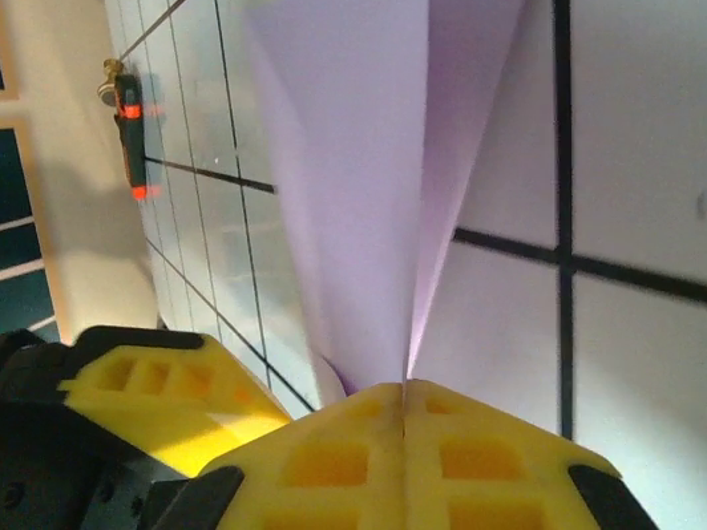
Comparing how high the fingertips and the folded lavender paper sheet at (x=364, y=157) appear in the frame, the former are lower.
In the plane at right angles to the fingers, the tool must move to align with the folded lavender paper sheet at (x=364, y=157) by 0.9 centimetres left and 2.4 centimetres up.
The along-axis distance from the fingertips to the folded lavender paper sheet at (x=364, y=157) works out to 6.4 centimetres.
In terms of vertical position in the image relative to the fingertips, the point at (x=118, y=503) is further down.
